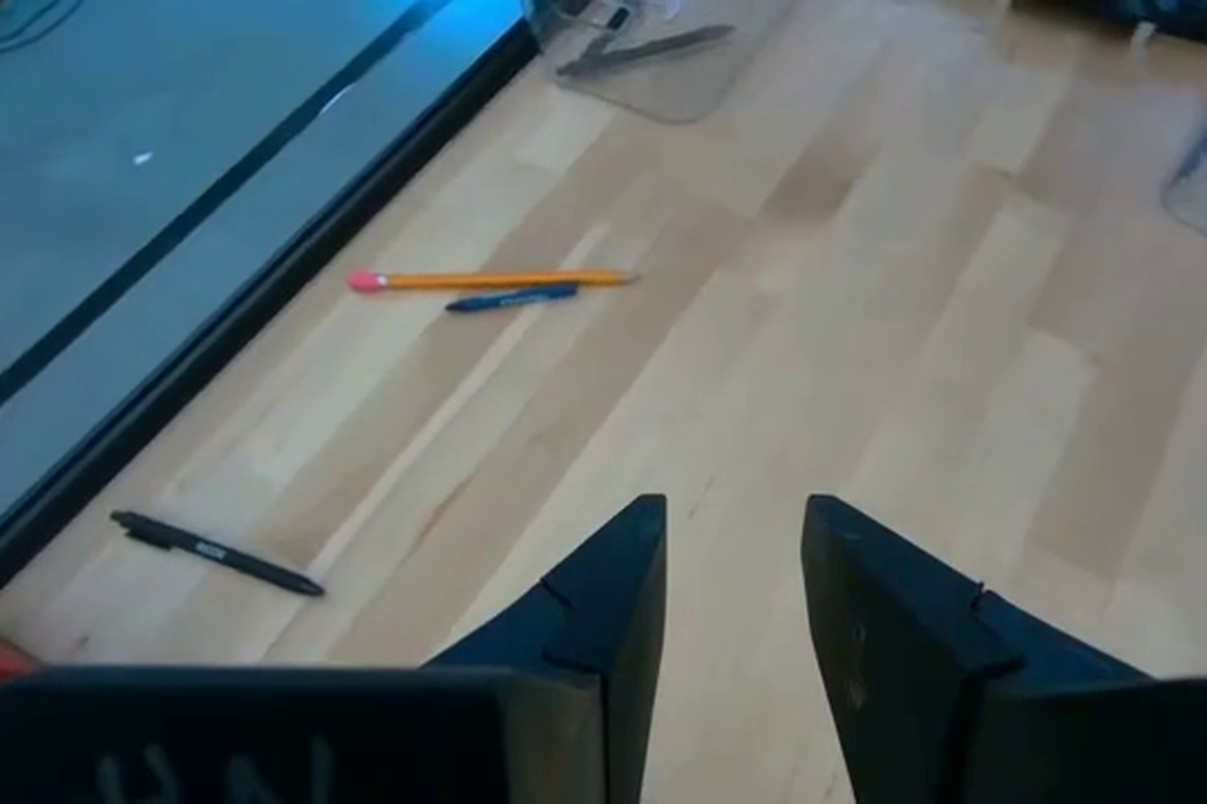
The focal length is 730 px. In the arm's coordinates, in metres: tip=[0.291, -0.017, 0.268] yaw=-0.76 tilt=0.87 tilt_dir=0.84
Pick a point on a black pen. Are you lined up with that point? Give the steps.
Black pen: at (146, 528)
Where the gripper would land if lowered straight down: (712, 735)
Offset right in the image ≈ -0.329 m
Offset up in the image ≈ 0.110 m
Image right, in the arm's axes = (cos(yaw), sin(yaw)) = (cos(-0.76), sin(-0.76)) = (0.725, -0.689)
Image up, in the arm's axes = (-sin(yaw), cos(yaw)) = (0.689, 0.725)
Move = offset right × image right + offset up × image up = -0.329 × (0.725, -0.689) + 0.110 × (0.689, 0.725) = (-0.163, 0.306) m
New position = tip + move = (0.291, -0.017) + (-0.163, 0.306) = (0.128, 0.289) m
Length of the move = √((-0.163)² + 0.306²) = 0.347 m
Lined up (within 0.02 m)? 0.347 ≥ 0.02, so no
